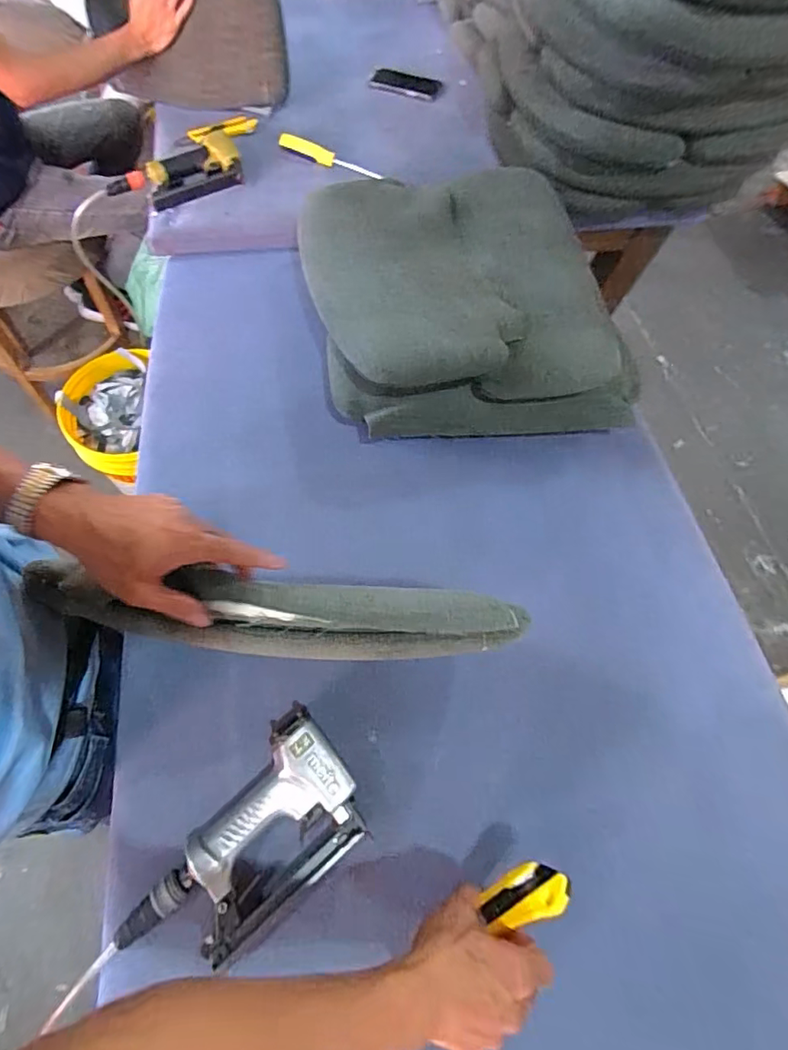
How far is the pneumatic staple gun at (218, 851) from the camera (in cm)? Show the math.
Opposite edges: (303, 705), (119, 950)
True size ~ 30.2 cm
Apparent size = sqrt((303 - 119)**2 + (950 - 705)**2) = 306 px
Focal length ~ 500 px
Distance = focal length * true size / apparent size = 500 * 30.2 / 306 = 49.3 cm
